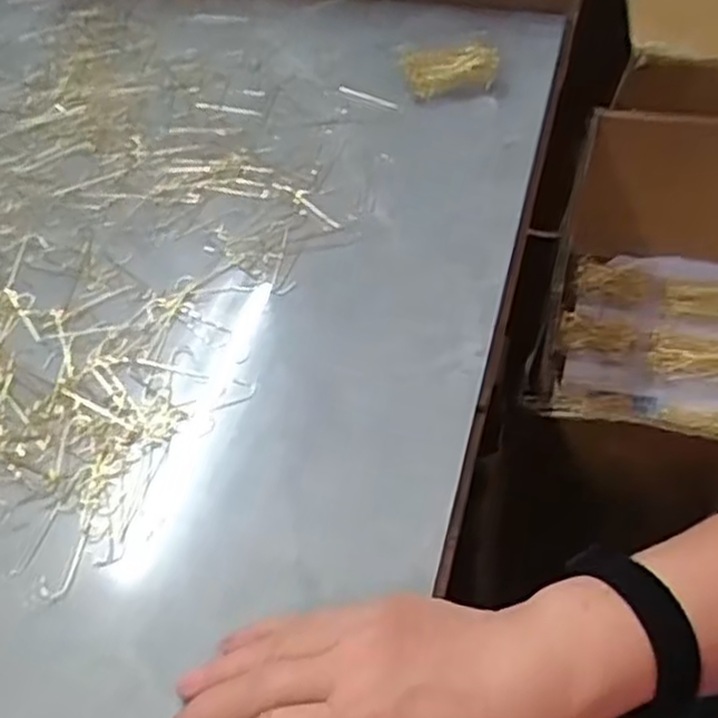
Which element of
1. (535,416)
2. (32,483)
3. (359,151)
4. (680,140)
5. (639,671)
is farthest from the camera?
(680,140)

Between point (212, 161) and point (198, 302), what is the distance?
0.139m

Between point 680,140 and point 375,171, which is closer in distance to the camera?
point 375,171

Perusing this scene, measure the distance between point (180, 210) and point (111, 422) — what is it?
0.175 meters

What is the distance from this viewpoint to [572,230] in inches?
31.00

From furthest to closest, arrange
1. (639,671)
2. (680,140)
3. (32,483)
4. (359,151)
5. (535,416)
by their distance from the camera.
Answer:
1. (680,140)
2. (359,151)
3. (535,416)
4. (32,483)
5. (639,671)

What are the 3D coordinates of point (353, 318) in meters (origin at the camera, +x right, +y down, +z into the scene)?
(-0.003, -0.023, 0.467)

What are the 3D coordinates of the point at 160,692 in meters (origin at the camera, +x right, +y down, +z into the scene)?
(-0.084, 0.141, 0.345)

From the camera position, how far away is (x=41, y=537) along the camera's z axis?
1.291 feet

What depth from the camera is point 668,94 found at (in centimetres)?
76.5

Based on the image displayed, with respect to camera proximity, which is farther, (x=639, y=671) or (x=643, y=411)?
(x=643, y=411)

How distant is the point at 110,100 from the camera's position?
629mm

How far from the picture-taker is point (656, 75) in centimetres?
76.0

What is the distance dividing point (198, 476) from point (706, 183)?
56.8 centimetres

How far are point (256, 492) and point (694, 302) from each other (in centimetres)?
53.2

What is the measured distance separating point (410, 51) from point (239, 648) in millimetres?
451

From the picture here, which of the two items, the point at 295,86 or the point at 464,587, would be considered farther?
the point at 295,86

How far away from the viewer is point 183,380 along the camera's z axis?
448mm

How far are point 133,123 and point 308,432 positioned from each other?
320 millimetres

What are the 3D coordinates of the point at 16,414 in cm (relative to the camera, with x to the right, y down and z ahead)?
(-18.7, 3.0, 44.2)

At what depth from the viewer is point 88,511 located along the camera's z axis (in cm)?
40.1

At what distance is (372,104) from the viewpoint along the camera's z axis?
23.50 inches

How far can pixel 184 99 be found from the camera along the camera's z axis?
2.065ft
